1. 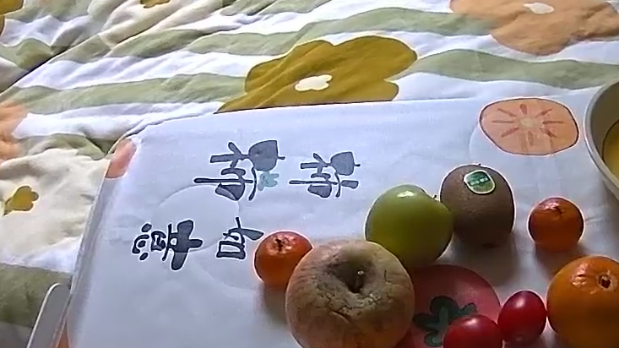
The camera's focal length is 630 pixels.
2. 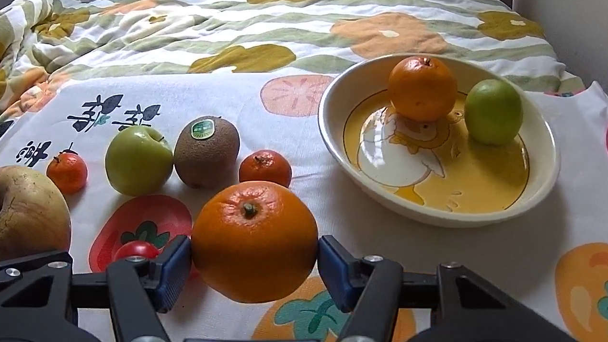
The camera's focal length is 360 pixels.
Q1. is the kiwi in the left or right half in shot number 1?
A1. right

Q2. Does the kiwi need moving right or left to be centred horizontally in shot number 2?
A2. right

